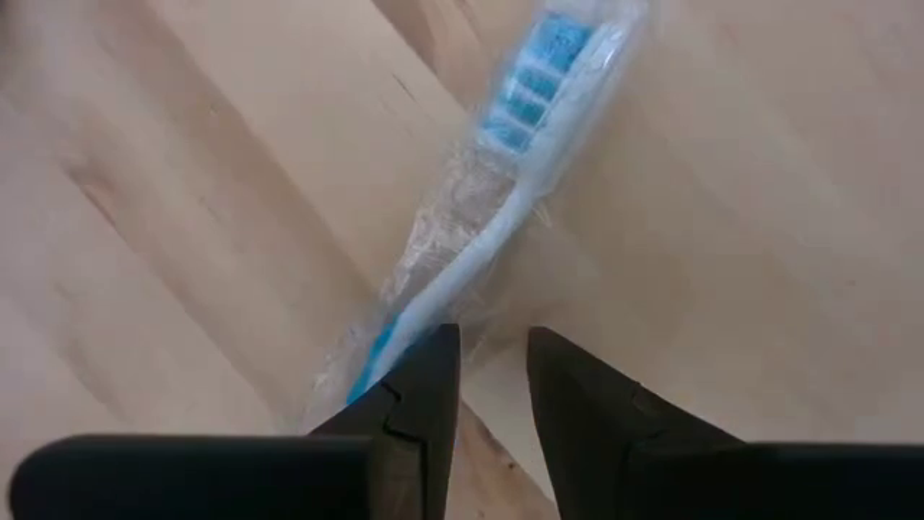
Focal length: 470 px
### how should the end effector move to reach the pale toothbrush near column 477, row 247, relative to itself
a. 0.7 centimetres to the left, 2.3 centimetres down and 0.2 centimetres forward b. 0.7 centimetres to the left, 2.3 centimetres up and 0.2 centimetres forward
b

